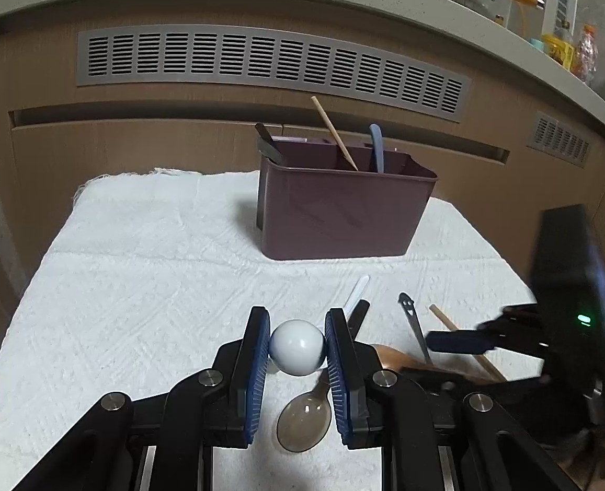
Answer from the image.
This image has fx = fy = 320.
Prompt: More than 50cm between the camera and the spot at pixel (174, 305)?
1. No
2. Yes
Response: 1

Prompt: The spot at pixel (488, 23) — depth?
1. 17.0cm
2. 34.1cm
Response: 2

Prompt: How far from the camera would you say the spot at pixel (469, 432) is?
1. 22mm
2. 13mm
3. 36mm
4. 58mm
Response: 4

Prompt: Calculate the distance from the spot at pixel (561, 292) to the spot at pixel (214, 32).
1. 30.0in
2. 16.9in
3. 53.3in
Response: 2

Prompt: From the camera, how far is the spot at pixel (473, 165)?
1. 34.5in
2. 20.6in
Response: 2

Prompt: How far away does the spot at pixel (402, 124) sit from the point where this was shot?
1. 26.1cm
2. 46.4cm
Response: 2

